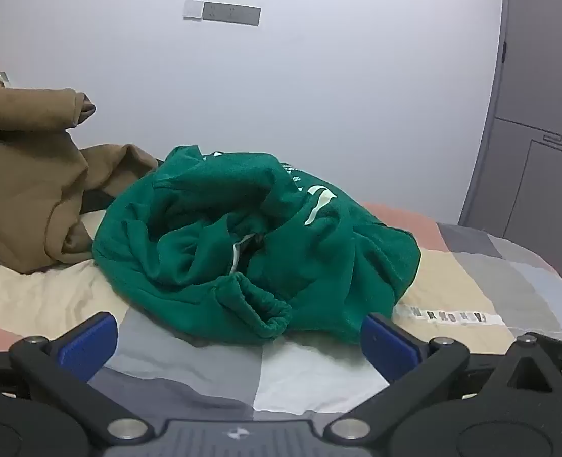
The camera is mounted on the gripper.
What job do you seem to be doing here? Probably picking up or tidying clothes
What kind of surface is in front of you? A patchwork-patterned cloth, likely a bed
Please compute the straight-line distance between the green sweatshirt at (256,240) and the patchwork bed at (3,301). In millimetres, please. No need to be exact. 310
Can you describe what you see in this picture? A crumpled green garment with white markings lies beside a brown one on a patchwork-coloured cloth, with a pale wall behind and my blue-padded gripper in front.
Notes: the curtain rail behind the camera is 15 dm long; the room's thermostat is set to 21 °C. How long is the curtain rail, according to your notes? 15 dm
